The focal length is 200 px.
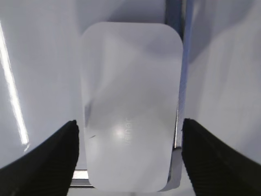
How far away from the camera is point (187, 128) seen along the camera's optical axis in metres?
0.11

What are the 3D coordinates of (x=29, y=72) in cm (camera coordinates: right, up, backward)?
(-8.0, 1.4, -15.7)

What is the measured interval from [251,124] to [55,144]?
0.547 ft

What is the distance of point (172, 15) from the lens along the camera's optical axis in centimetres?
13.6

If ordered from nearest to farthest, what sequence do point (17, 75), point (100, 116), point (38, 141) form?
point (100, 116), point (17, 75), point (38, 141)

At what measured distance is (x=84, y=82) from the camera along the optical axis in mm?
126

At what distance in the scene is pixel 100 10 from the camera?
0.14 metres

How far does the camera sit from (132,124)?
133mm

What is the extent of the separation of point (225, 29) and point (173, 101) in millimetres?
70

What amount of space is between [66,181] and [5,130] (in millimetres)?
111

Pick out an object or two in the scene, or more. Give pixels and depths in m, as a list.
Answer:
- white eraser [130, 102]: 0.128 m

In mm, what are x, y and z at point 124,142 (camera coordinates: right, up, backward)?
(-5, -36, -139)

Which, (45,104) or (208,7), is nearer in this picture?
(208,7)

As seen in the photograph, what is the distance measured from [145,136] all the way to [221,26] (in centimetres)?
9.7

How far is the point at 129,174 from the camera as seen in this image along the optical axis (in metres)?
0.15

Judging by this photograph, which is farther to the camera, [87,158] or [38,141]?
[38,141]

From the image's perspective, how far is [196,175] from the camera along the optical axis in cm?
10.0

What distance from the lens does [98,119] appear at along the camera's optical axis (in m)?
0.13
